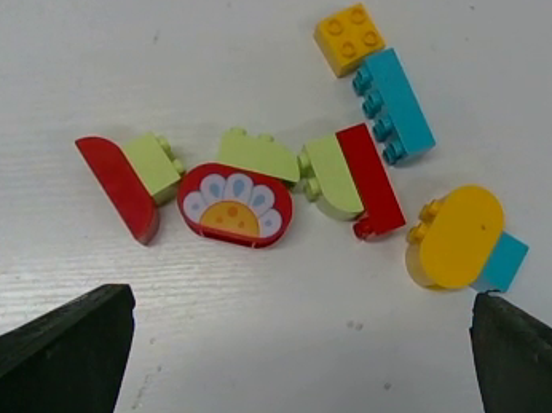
Counting the cyan lego @ 506,259 and the yellow lego @ 149,152, how many lie further left in the image than the yellow lego @ 149,152: one or none?
None.
From the camera's angle, does the yellow lego @ 149,152 head right if it's pushed at the cyan lego @ 506,259?
Yes.
